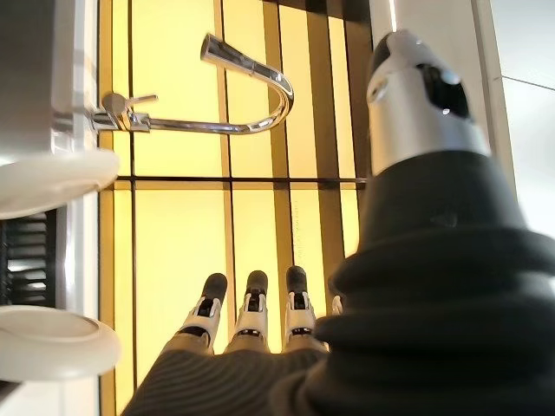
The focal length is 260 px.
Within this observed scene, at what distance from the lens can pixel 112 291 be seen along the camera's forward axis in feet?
1.854

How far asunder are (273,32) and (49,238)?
75.1 cm

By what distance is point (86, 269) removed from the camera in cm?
47.0

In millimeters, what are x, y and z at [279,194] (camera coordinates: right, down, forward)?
(18, -40, 721)

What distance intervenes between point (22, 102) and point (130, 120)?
152 millimetres

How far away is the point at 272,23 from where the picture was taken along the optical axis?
77.7 cm

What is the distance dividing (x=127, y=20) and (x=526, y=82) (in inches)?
33.98

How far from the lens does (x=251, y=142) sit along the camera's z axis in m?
0.705

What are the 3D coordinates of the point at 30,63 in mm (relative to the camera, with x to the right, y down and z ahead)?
(-389, -233, 425)

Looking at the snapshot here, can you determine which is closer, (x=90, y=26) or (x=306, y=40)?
(x=90, y=26)

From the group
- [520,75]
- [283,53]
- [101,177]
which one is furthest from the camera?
[283,53]

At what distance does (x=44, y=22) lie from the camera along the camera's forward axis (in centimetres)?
43.7

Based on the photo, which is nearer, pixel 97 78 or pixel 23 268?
pixel 23 268

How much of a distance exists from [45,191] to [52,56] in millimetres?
296

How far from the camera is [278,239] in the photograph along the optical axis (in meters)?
0.708

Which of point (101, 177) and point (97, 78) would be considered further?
point (97, 78)

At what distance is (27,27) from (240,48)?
0.466 m

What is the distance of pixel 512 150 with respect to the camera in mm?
465

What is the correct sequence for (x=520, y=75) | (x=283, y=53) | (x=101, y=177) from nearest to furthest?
(x=101, y=177)
(x=520, y=75)
(x=283, y=53)

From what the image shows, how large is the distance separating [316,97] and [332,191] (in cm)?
28.5

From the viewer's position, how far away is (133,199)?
0.598m

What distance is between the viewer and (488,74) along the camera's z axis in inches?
19.36

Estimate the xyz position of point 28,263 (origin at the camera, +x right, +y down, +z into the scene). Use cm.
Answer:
(-35.3, 7.8, 38.2)
